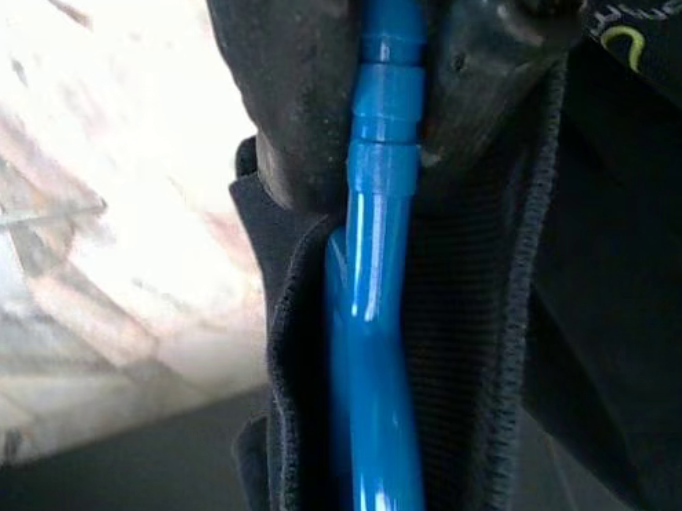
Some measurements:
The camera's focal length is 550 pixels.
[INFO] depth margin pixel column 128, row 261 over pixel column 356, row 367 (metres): 0.982
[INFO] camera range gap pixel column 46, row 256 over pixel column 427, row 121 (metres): 0.961
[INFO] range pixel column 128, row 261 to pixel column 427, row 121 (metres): 1.074
